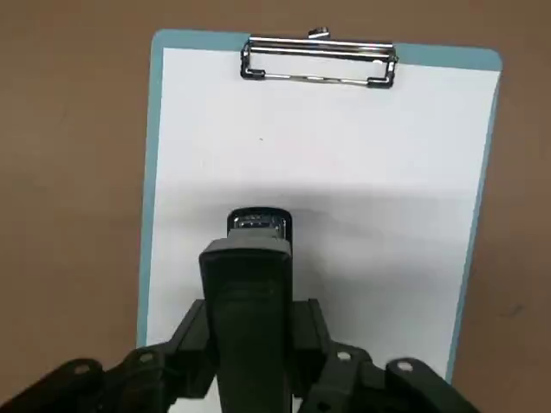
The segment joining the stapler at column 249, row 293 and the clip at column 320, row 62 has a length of 160 mm.
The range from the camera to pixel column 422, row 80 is 206 mm.
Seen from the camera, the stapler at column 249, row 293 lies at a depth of 110 mm.
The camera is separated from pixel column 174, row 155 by 228 mm.
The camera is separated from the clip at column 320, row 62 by 211 mm.
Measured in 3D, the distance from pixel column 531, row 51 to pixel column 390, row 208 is 125 mm.
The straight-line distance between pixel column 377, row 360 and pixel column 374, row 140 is 149 mm.
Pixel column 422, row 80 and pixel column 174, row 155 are 166 mm apart.
